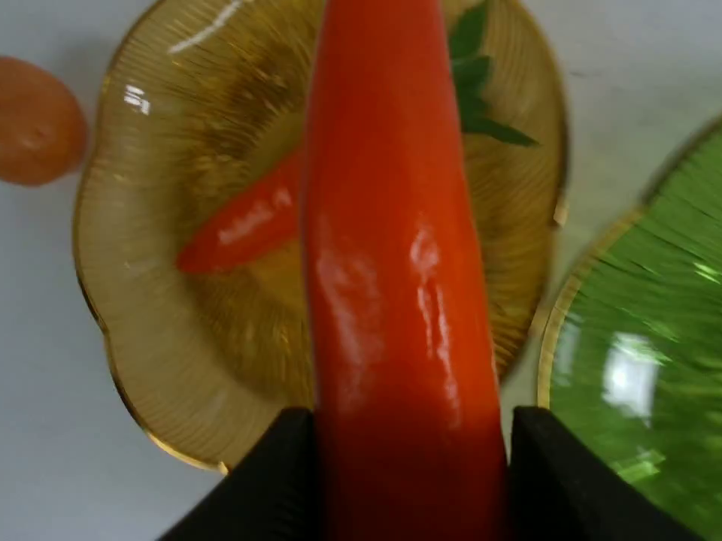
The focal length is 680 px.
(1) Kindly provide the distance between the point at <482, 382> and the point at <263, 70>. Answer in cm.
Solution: 28.3 centimetres
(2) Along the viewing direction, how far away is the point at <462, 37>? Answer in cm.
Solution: 25.7 centimetres
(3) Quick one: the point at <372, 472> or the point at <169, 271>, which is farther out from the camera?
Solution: The point at <169, 271>
